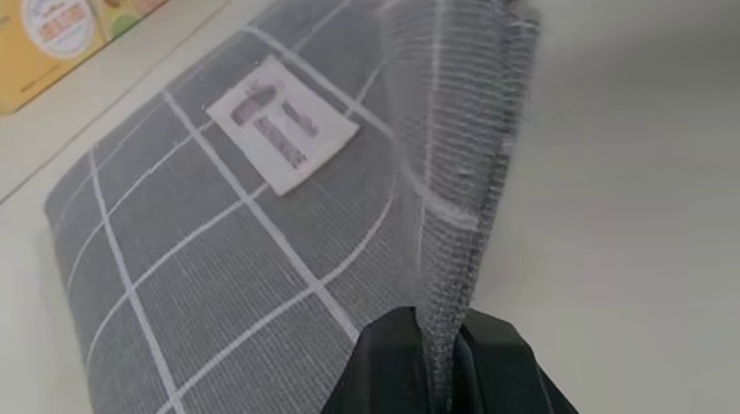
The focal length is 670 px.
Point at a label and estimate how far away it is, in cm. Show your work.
Position in the image: (289, 132)
Edges: (245, 154), (315, 93)
Size in pixels = √((315 − 245)² + (154 − 93)²) = 93 px
Real size ≈ 2.6 cm
Depth = focal length × real size / size in pixels = 670 × 2.6 / 93 = 18.7 cm
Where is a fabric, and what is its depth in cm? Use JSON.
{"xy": [221, 295], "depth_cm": 15.4}
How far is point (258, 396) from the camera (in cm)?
12.8
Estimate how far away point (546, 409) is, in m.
0.069
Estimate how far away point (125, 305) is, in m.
0.173
